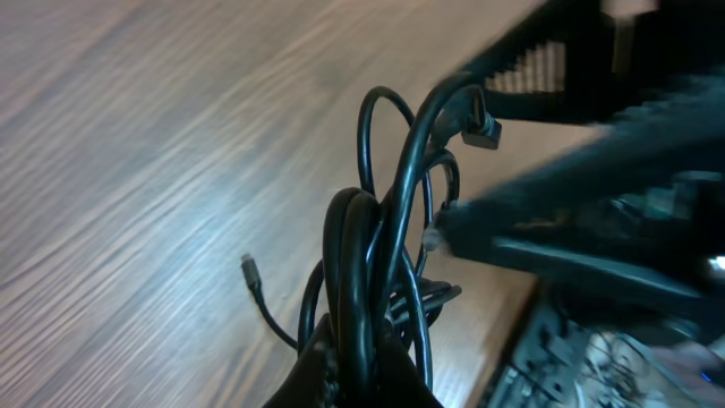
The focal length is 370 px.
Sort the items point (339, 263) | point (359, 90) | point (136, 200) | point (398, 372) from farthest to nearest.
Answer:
point (359, 90), point (136, 200), point (339, 263), point (398, 372)

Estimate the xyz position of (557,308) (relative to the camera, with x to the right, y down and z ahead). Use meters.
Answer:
(0.187, 0.100, 0.352)

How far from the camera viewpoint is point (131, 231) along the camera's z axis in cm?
29.7

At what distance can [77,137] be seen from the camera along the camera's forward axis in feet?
0.997

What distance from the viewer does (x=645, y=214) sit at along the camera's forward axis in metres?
0.092

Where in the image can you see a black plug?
[482, 130]

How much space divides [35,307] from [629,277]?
35.7 cm

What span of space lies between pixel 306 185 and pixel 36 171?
0.702ft

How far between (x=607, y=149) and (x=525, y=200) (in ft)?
0.070

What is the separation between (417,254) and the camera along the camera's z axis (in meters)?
0.363

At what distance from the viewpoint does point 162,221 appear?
1.003ft

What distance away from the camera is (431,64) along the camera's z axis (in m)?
0.434

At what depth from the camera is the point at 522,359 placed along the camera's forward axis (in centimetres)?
33.9

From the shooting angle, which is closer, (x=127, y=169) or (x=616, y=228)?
(x=616, y=228)

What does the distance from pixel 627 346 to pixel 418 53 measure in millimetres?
1518

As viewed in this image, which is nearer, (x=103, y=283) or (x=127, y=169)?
(x=103, y=283)

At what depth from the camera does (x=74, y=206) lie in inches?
11.42

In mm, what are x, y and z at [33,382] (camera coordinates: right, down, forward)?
(-230, 124, 255)
